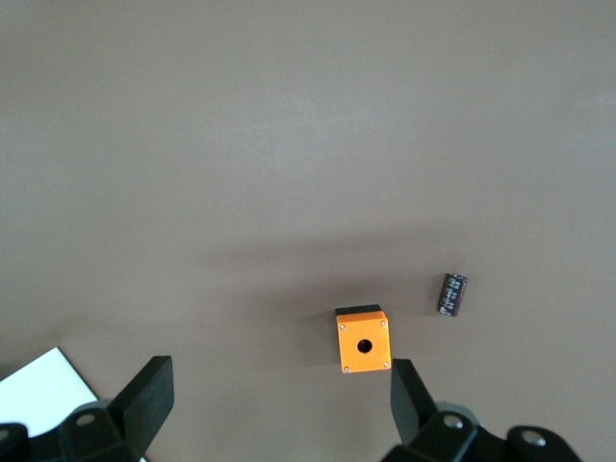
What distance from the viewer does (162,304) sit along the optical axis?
1.944 ft

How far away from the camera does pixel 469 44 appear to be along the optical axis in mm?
532

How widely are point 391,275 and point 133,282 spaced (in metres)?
0.407

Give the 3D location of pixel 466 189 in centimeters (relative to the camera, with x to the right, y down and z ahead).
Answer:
(23.6, -6.6, 56.3)

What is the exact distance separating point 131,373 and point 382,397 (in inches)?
16.41

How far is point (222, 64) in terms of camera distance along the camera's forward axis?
0.539 m

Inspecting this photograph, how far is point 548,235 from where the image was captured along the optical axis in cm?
57.2

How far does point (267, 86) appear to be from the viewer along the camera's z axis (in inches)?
21.38

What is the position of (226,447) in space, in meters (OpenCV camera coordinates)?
(-0.143, 0.365, 0.629)

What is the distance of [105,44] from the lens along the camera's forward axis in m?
0.536

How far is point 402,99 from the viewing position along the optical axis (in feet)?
1.786

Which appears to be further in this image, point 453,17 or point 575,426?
point 575,426

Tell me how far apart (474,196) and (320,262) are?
25.6 cm

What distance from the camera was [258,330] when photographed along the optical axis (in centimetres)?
59.8

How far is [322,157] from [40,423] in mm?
548

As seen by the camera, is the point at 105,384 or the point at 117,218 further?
the point at 105,384

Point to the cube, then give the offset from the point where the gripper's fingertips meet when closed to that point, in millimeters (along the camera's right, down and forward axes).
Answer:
(363, 339), offset (87, 93, 369)

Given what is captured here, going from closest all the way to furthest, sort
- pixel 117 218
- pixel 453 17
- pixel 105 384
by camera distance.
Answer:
1. pixel 453 17
2. pixel 117 218
3. pixel 105 384
